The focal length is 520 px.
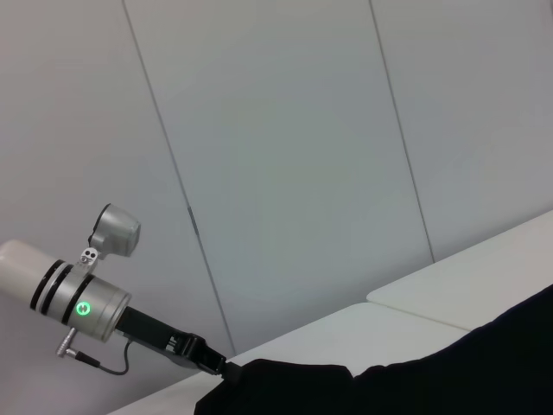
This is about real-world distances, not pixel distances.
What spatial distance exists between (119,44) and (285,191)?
0.33 metres

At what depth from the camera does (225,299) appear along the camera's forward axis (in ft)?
2.69

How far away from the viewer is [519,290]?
701 mm

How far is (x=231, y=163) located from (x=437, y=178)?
1.257ft

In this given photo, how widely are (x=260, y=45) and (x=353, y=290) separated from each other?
431 mm

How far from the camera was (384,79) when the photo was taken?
896 mm

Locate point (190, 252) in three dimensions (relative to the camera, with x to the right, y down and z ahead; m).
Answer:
(-0.139, 0.066, 0.798)

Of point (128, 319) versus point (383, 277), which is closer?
point (128, 319)

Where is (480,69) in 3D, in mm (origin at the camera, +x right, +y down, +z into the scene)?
(363, -255, 963)

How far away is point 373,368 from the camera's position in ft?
1.93

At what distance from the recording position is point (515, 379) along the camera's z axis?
0.50m

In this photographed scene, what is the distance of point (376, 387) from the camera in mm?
542

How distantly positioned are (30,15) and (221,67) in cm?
26.4

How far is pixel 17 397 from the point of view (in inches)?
27.99

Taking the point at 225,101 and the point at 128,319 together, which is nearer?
the point at 128,319

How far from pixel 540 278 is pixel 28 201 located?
0.70m

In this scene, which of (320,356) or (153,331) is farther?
(320,356)

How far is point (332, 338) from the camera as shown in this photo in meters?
0.72

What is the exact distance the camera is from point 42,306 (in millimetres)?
492

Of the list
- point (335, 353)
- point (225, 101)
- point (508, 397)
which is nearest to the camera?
point (508, 397)

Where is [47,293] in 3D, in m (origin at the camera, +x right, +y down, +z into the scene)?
(-0.217, 0.078, 0.490)

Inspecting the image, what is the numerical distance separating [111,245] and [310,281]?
1.318 ft

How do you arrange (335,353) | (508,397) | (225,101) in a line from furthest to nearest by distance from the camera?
(225,101), (335,353), (508,397)
